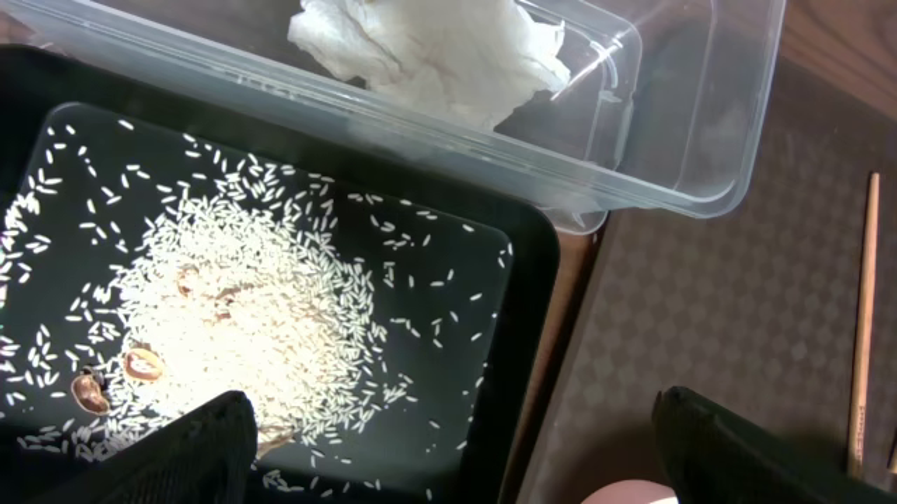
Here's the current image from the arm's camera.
Verify: TCP axis passes within 20 millimetres of the tissue. Answer yes or no. no
Camera-to-black tray at 45,81 range (mm)? 204 millimetres
gripper pushed 100 millimetres where it points... still short of the tissue? Answer yes or no. yes
how far left-right is the black tray at 45,81 relative to the hand
Answer in mm. left: 184 millimetres
